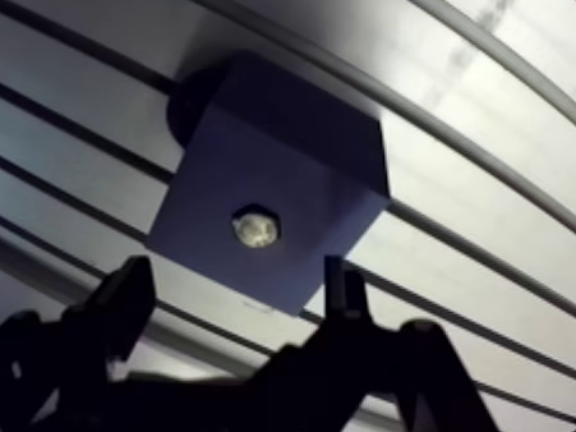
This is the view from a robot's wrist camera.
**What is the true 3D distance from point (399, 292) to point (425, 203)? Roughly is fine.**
0.07m

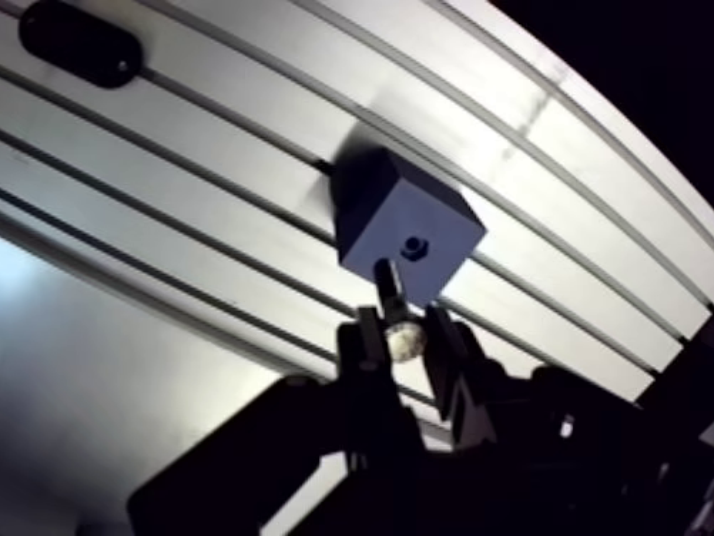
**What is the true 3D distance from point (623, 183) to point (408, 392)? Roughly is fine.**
0.28m

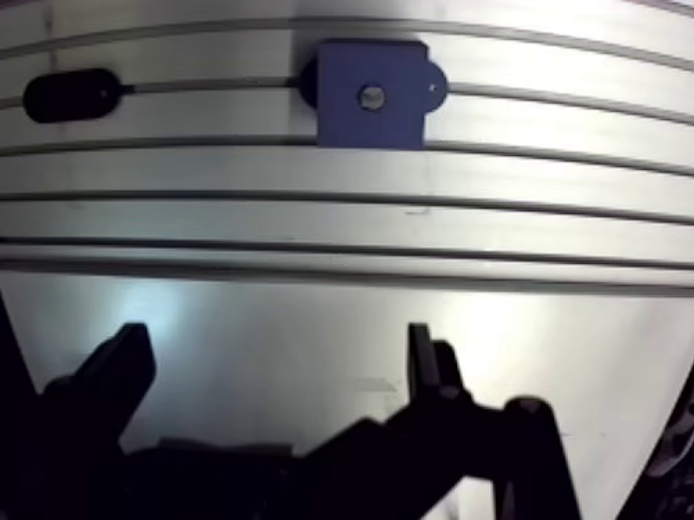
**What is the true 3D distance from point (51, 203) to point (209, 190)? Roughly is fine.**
0.18m

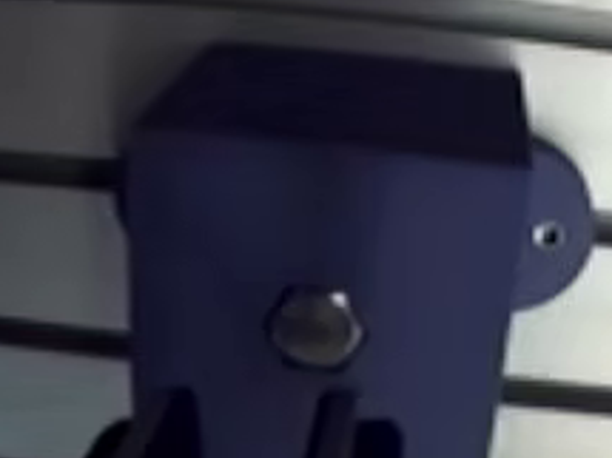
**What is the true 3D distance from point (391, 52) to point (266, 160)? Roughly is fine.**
0.07m

